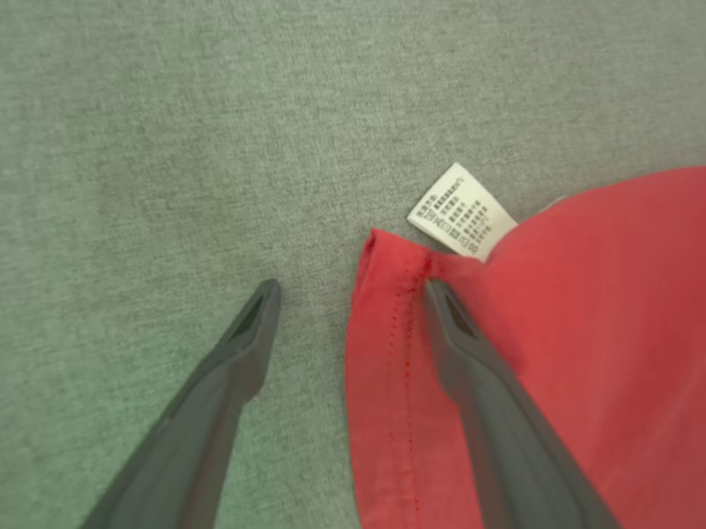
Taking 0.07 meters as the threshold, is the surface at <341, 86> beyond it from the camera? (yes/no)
yes
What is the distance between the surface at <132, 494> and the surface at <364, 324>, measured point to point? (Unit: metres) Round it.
About 0.06 meters apart.
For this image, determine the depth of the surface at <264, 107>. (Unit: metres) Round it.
It's 0.10 meters away.
